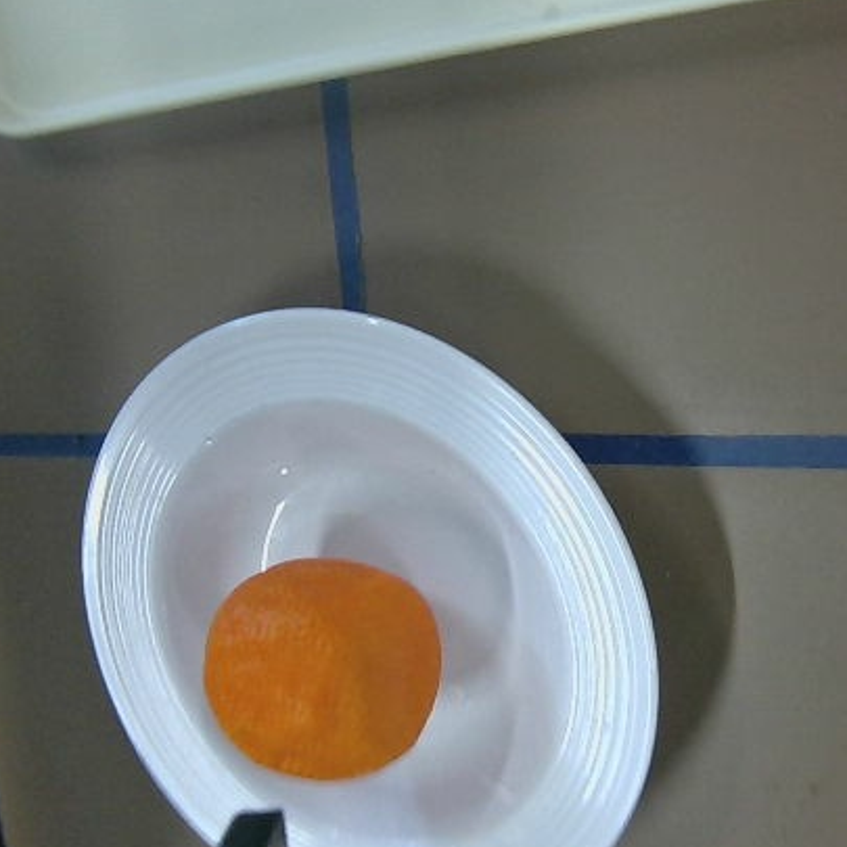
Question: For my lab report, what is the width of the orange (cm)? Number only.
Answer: 7.6

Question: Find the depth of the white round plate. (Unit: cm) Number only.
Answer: 33.5

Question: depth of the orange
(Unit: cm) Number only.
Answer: 29.7

